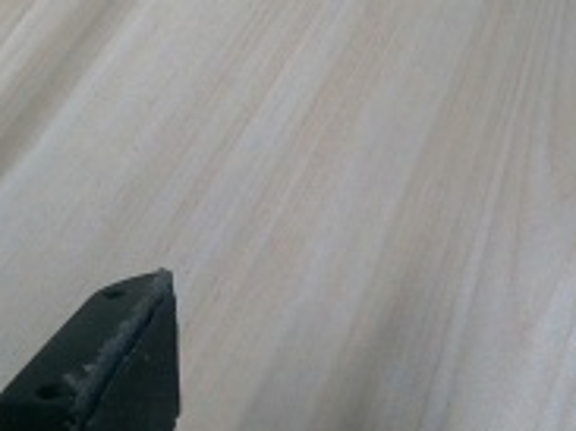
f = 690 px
Prompt: Determine whether pixel column 344, row 17 is positioned at a distance of less than 40 cm from the camera.
(A) No
(B) Yes
Response: (B) Yes

Prompt: depth of pixel column 240, row 423
(A) 8.4 cm
(B) 13.8 cm
(C) 5.1 cm
Response: (B) 13.8 cm

Prompt: Is pixel column 426, row 401 at a shallower depth than pixel column 73, row 114?
(A) No
(B) Yes
Response: (B) Yes

Prompt: Measured from the camera, is pixel column 480, row 14 farther than pixel column 55, row 313?
(A) Yes
(B) No
Response: (A) Yes

